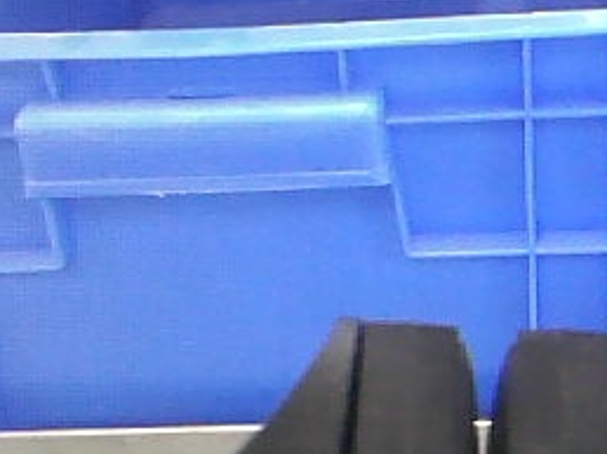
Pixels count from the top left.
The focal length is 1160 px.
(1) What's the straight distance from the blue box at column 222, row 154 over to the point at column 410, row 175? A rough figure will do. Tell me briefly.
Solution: Roughly 6 cm in a straight line.
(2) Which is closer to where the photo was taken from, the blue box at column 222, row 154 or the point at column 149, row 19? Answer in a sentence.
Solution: The blue box at column 222, row 154 is nearer the lens.
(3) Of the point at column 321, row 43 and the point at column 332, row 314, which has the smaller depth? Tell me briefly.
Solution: The point at column 321, row 43, I think.
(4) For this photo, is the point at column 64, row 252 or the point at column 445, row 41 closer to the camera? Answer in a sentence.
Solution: That would be the point at column 445, row 41.
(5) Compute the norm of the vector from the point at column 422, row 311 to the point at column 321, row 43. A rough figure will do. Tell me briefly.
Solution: About 11 cm.
